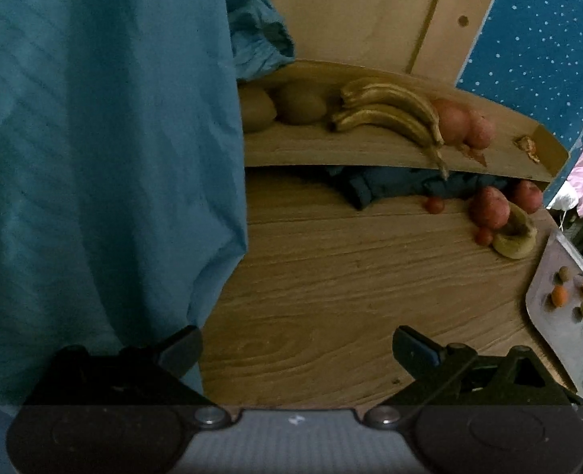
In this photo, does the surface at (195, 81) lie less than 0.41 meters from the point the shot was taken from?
yes
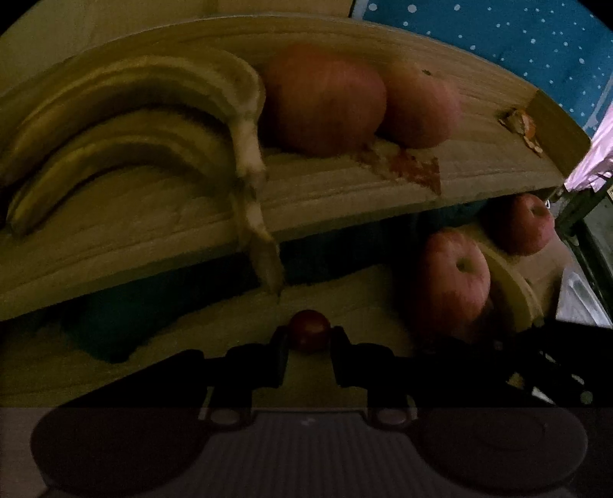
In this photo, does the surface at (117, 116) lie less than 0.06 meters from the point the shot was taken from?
no
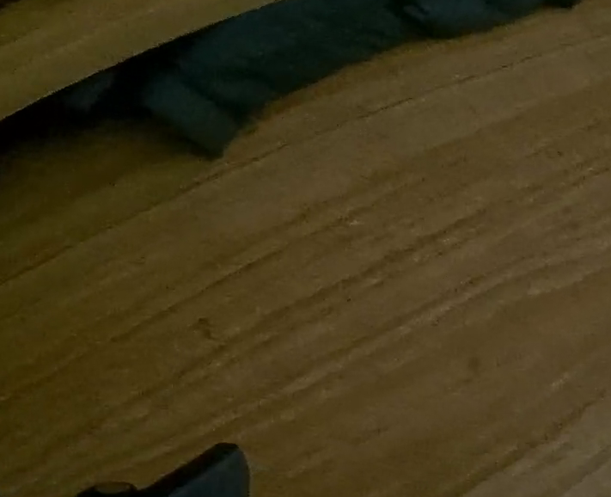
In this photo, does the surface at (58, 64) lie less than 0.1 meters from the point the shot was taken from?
no
